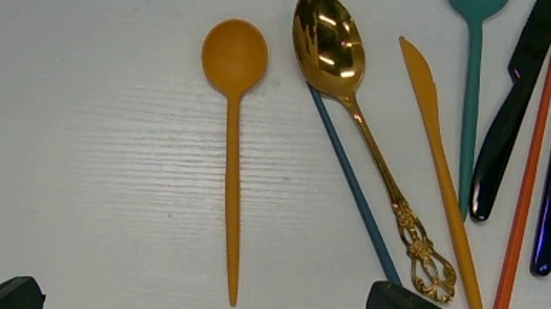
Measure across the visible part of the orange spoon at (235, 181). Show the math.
Real size ≈ 17.6 cm
Edges: (235, 19), (235, 305)
Apparent size = 305 - 19 = 286 px
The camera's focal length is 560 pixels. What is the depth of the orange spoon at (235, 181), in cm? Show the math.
Depth = focal length × real size / apparent size = 560 × 17.6 / 286 = 34.5 cm
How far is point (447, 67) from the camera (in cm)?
35.1
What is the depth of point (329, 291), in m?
0.330
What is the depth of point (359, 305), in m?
0.328
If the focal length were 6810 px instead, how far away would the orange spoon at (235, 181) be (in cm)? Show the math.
Depth = focal length × real size / apparent size = 6810 × 17.6 / 286 = 419.1 cm
